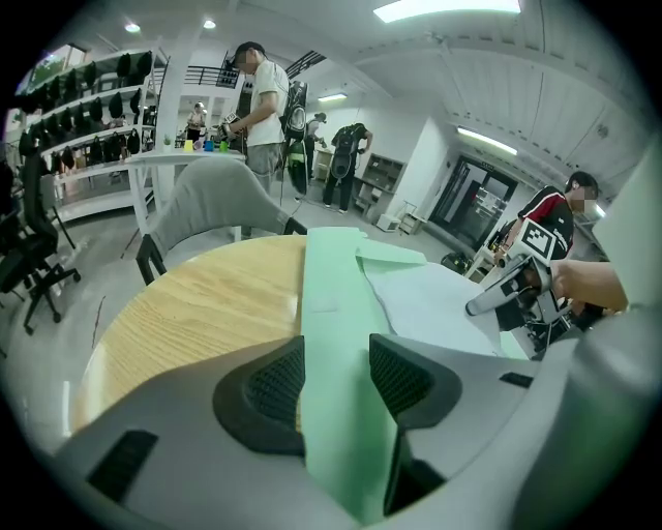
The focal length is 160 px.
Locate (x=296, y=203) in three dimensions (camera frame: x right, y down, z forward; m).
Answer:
(-0.619, -1.025, 2.565)

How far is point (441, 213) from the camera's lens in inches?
180.10

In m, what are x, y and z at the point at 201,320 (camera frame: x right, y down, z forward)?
(-0.131, 0.058, 0.124)

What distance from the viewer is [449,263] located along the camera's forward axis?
2.016 meters

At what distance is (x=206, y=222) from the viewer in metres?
0.493

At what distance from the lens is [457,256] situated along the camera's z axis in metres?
2.008

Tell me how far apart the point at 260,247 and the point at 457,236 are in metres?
6.011

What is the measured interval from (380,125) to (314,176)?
199.0 cm

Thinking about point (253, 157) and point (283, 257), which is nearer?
point (283, 257)

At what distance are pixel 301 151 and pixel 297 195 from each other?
194.6cm

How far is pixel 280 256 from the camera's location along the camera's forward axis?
22.8 cm

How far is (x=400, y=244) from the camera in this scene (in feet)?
8.853

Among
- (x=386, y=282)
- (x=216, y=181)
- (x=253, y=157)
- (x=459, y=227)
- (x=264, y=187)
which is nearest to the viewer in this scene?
(x=386, y=282)

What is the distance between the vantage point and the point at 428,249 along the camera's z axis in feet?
10.156

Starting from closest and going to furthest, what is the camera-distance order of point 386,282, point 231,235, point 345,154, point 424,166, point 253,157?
point 386,282 < point 253,157 < point 231,235 < point 345,154 < point 424,166

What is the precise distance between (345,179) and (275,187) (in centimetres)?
126.0

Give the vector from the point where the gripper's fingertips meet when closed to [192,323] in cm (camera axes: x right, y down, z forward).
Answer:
(-14.6, 0.7, 0.9)

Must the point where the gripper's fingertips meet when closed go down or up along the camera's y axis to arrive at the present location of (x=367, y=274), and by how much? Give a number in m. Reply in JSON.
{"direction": "up", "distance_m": 0.039}

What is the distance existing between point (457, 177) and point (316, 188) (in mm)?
4547

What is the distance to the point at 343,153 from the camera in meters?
2.342

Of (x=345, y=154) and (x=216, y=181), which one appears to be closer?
(x=216, y=181)

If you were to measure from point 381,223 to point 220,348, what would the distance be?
3.121 meters

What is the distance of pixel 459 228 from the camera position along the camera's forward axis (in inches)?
169.19

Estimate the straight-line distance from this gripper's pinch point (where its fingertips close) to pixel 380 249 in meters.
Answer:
0.193

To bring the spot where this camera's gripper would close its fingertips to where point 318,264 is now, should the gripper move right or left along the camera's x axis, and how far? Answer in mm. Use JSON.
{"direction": "left", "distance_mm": 23}

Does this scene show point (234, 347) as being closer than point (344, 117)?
Yes

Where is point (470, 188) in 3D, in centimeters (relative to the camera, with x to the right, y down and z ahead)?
(444.6, -238.9, 380.1)
